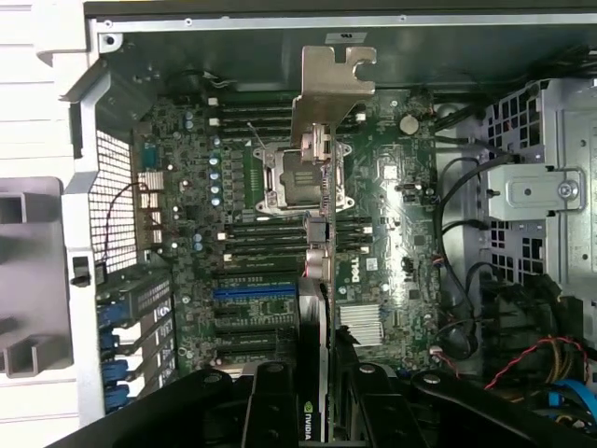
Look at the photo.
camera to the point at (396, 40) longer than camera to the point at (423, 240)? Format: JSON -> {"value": false}
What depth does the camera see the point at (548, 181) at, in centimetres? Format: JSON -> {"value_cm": 31.6}
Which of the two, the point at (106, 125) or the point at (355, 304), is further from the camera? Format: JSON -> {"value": "point at (355, 304)"}
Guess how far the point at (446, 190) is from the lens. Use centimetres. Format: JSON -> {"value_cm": 39.7}
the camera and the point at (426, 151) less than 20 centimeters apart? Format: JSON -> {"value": false}
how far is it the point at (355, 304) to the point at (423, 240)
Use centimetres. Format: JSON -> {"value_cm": 10.0}
